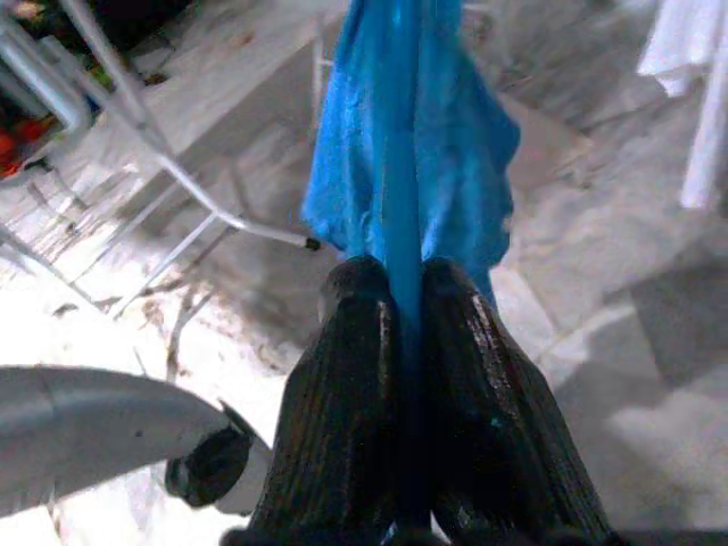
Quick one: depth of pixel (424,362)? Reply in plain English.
That's 70 millimetres.
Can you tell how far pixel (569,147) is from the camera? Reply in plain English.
Around 1025 millimetres.
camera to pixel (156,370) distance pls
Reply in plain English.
Approximately 1029 millimetres.
